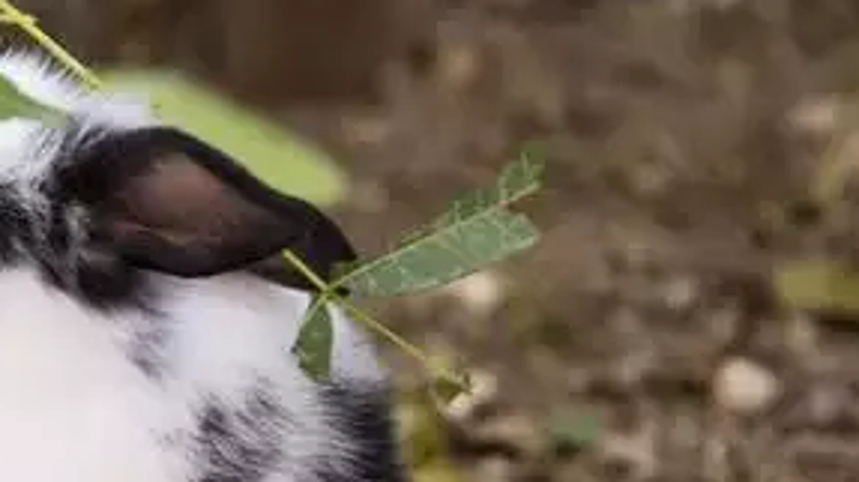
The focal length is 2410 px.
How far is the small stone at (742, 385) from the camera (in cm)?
310.7
